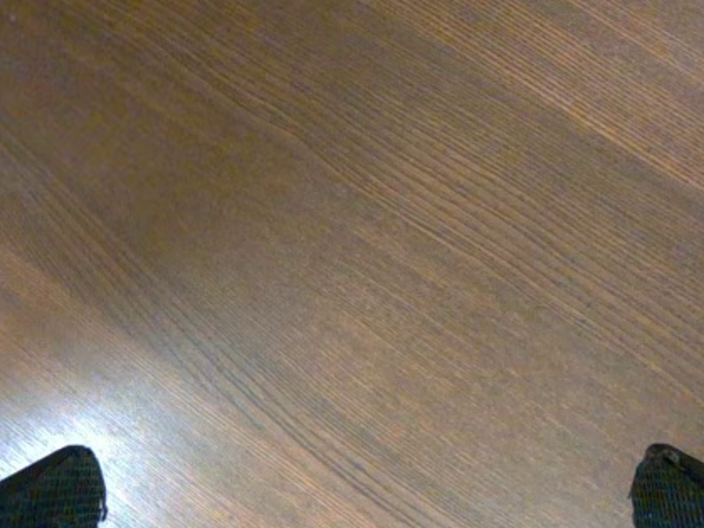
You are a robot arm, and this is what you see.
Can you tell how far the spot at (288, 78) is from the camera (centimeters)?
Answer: About 37.4 cm from the camera.
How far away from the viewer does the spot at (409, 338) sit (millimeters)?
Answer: 347 mm.
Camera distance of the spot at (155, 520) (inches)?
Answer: Somewhere near 15.1 in.
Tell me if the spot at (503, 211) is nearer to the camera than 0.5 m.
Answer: Yes.
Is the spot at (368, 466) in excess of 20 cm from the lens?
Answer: Yes.
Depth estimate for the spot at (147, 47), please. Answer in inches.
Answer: Estimated at 15.7 in.
